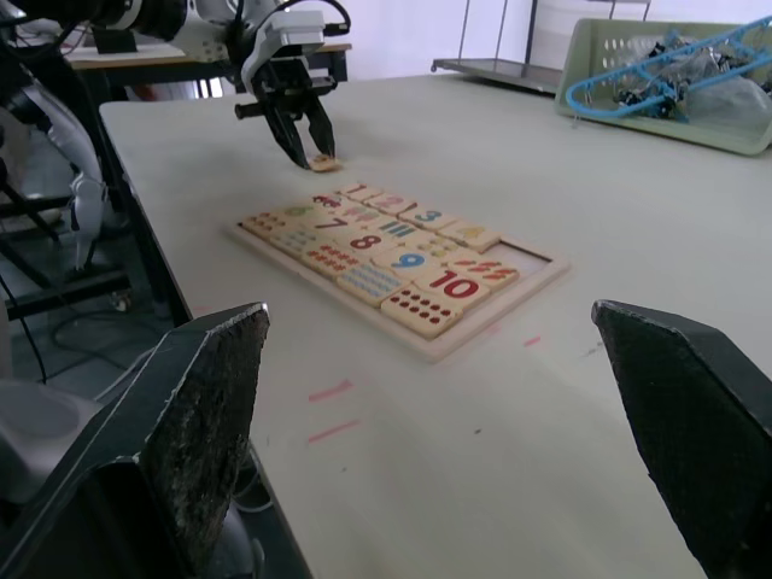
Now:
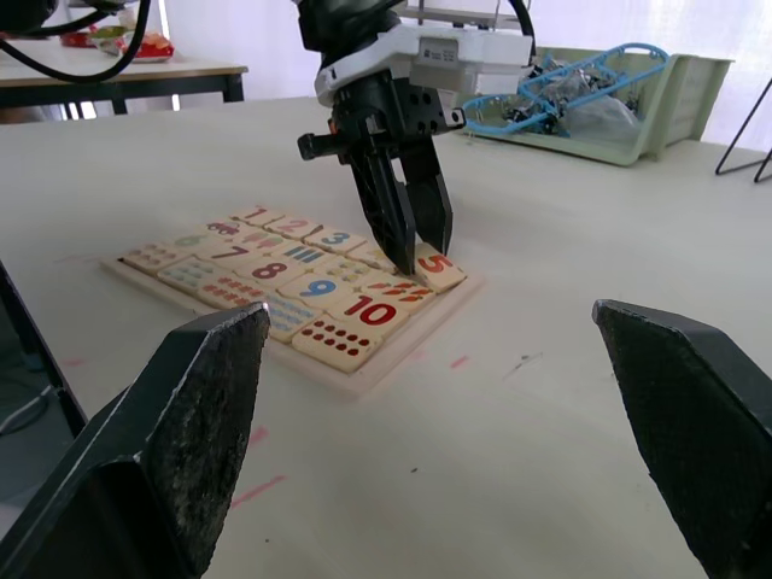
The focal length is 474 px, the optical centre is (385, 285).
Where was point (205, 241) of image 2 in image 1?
[311, 212]
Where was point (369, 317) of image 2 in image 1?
[453, 291]
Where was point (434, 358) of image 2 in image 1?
[510, 334]
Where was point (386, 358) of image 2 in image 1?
[464, 330]
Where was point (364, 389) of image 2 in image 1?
[441, 354]
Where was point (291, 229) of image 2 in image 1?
[387, 205]
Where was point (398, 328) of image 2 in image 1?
[479, 303]
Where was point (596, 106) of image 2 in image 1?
[724, 89]
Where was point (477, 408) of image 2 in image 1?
[545, 383]
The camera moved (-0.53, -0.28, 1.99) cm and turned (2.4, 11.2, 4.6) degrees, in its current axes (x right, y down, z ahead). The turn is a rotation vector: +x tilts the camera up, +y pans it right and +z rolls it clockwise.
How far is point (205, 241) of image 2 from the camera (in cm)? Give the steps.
Match in image 1: (311, 212)
Lens distortion: small
Corrected for the turn = (311, 212) rotated by (-2.4, -11.2, -4.6) degrees = (207, 239)
Parallax in x = 207 - 205 = 2 px, too small to triangulate
Depth ≈ 31.1 cm
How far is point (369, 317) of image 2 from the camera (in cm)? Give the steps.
Match in image 1: (453, 291)
Lens distortion: small
Corrected for the turn = (453, 291) rotated by (-2.4, -11.2, -4.6) degrees = (361, 309)
Parallax in x = 361 - 369 = -8 px, too small to triangulate
Depth ≈ 23.8 cm
